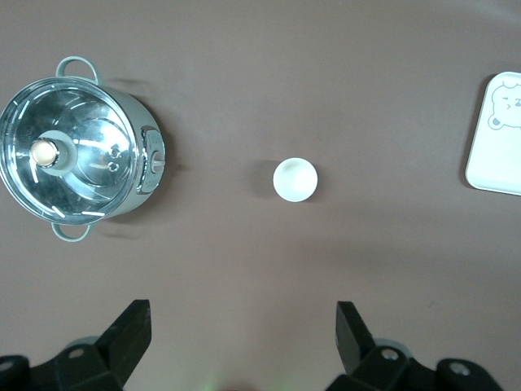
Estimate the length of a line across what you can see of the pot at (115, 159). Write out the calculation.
Actual span ≈ 26.0 cm
Opposite edges: (22, 206), (131, 97)
Apparent span = √((131 − 22)² + (206 − 97)²) = 154 px
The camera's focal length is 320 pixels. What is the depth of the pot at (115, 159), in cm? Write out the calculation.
Distance from the camera = focal length × actual span ÷ apparent span = 320 × 26.0 ÷ 154 = 54.0 cm
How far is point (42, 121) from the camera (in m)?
0.536
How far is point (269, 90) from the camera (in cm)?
61.5
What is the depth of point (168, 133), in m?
0.636
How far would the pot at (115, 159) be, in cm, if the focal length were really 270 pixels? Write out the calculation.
Distance from the camera = focal length × actual span ÷ apparent span = 270 × 26.0 ÷ 154 = 45.6 cm
